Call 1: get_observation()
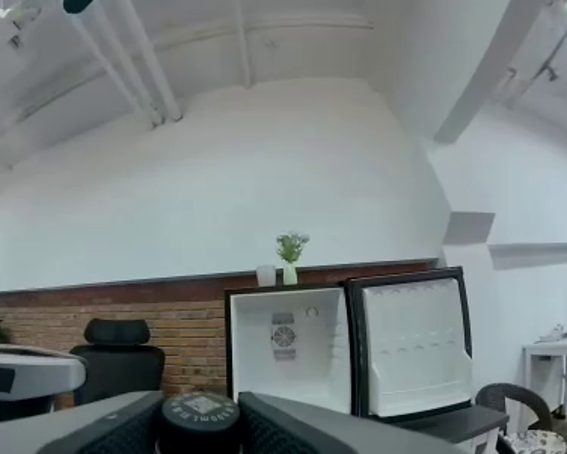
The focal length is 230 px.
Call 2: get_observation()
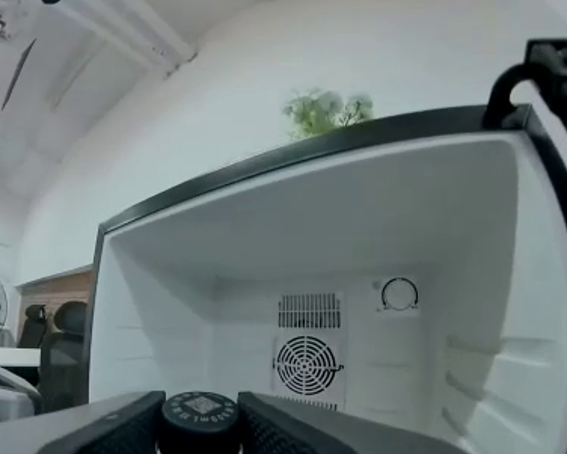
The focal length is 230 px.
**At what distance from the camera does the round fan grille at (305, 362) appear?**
0.29 m

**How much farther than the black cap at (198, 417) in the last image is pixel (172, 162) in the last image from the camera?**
0.98 m

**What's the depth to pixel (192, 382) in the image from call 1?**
1.08 m

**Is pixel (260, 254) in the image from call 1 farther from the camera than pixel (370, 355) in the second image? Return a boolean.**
True

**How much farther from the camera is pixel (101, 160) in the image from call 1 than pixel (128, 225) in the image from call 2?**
1.35 m

